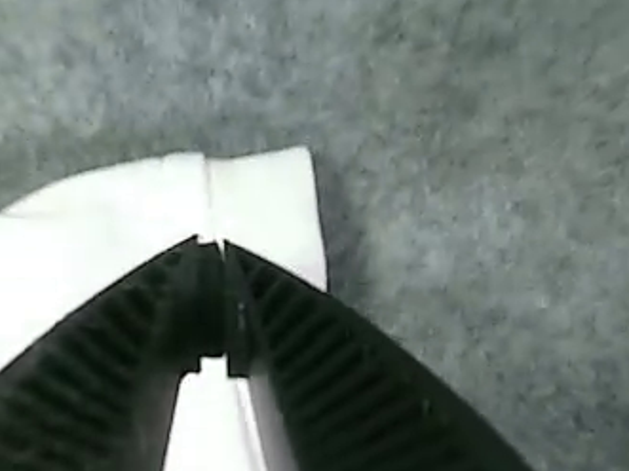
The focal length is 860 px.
The direct distance between the surface at (75, 369) and the surface at (221, 443) works out to 66mm.
From the lens, the surface at (455, 430) is about 94mm away.
For the surface at (249, 33) versus the surface at (63, 344), closer to the camera is the surface at (63, 344).
The camera is separated from the surface at (588, 109) by 153mm.
Between the surface at (221, 443) and the surface at (75, 369), the object deeper in the scene is the surface at (221, 443).
The camera sees the surface at (504, 84) at a depth of 152mm.
